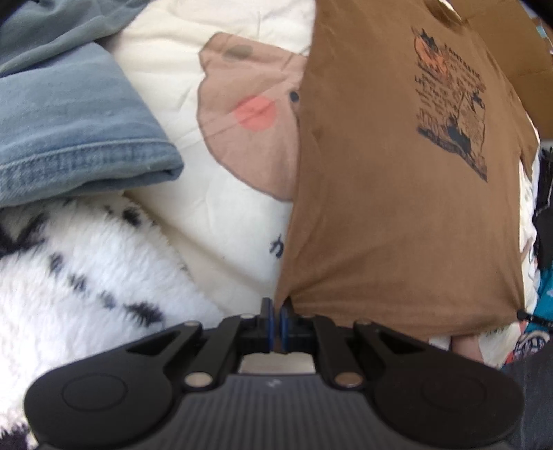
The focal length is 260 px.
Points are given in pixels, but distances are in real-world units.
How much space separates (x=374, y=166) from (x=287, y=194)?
0.078 metres

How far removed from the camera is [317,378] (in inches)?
2.42

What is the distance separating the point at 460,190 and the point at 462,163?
35mm

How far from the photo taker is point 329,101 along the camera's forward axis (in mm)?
170

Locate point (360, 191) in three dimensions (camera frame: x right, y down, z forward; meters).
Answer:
(0.062, -0.041, 0.175)

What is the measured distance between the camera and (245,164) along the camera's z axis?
5.92 inches

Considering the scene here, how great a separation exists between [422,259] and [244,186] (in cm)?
15.3

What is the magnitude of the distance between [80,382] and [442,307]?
0.838 ft

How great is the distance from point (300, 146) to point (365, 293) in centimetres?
11.1

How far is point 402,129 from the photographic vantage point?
187mm

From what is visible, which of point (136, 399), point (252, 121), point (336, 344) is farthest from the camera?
point (252, 121)

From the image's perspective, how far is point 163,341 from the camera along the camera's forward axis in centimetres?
8.3

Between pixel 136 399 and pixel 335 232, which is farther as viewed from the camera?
pixel 335 232

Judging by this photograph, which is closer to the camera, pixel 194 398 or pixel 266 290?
pixel 194 398

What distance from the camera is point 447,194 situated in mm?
201

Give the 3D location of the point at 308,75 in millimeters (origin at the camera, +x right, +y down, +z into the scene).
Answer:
(26, -133, 165)

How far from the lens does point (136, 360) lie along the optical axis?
6.4 centimetres

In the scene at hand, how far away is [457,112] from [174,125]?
0.296 metres

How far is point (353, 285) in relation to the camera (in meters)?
0.171

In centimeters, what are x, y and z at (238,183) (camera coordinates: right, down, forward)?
(-2.1, -3.9, 15.0)

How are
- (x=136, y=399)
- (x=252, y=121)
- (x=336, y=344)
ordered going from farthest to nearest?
(x=252, y=121) → (x=336, y=344) → (x=136, y=399)

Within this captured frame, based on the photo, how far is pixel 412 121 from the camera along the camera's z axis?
7.53 inches

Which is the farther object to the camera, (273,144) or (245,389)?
(273,144)
